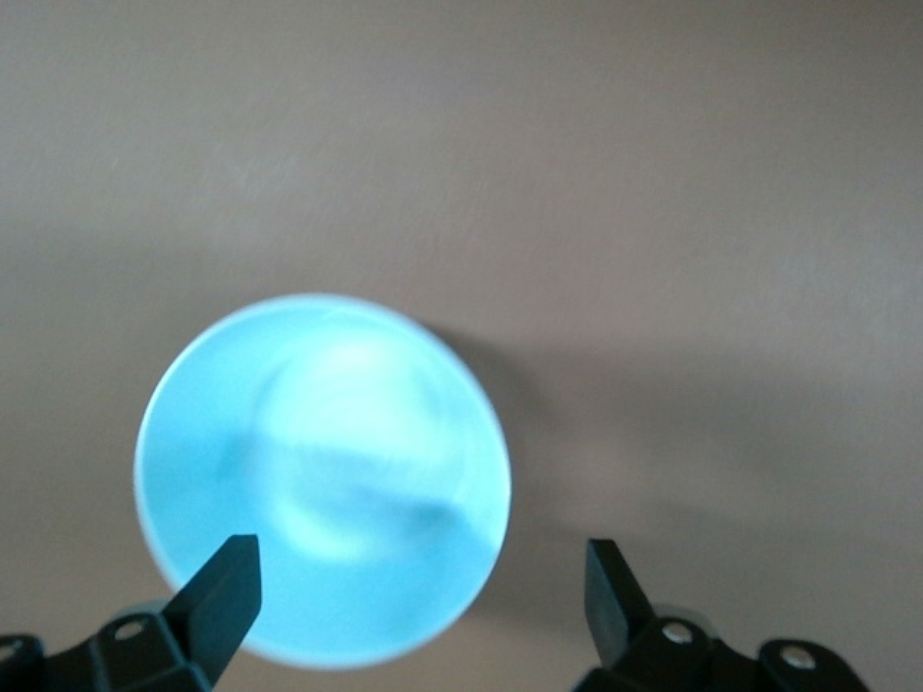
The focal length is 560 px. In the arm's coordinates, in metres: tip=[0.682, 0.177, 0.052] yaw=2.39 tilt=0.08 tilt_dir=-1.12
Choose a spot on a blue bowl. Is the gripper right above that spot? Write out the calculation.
Blue bowl: pixel (315, 426)
Going straight down, the gripper lands at: (443, 498)
Error right in the picture ≈ -0.049 m
Error up in the picture ≈ 0.027 m
Picture right, in the arm's axes = (cos(yaw), sin(yaw)) = (cos(2.39), sin(2.39)) = (-0.731, 0.683)
Picture up, in the arm's axes = (-sin(yaw), cos(yaw)) = (-0.683, -0.731)
Move = error right × picture right + error up × picture up = -0.049 × (-0.731, 0.683) + 0.027 × (-0.683, -0.731) = (0.017, -0.053) m
Goal = tip + move = (0.682, 0.177) + (0.017, -0.053) = (0.699, 0.124) m
Distance to move = √(0.017² + (-0.053)²) = 0.056 m
Lined up (within 0.02 m)? 0.056 ≥ 0.02, so no
